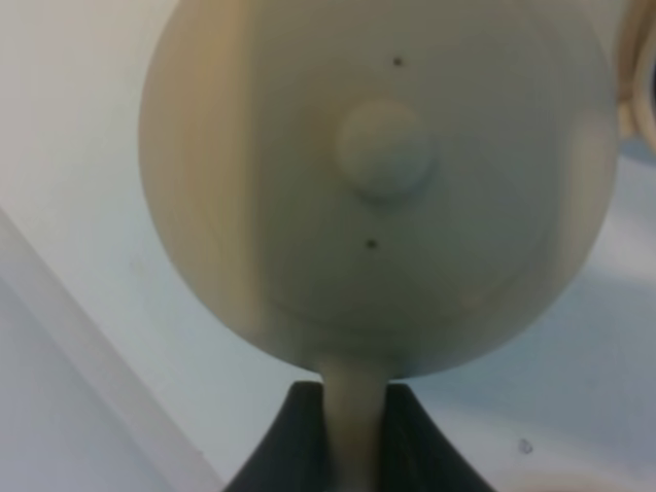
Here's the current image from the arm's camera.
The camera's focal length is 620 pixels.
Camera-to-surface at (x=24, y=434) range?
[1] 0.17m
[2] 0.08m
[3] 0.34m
3
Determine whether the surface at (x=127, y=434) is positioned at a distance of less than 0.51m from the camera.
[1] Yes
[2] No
1
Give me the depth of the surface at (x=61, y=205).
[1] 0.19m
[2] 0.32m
2
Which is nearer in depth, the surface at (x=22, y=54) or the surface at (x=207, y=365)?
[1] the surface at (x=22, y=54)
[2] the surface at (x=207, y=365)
1
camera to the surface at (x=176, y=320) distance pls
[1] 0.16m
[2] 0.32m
2
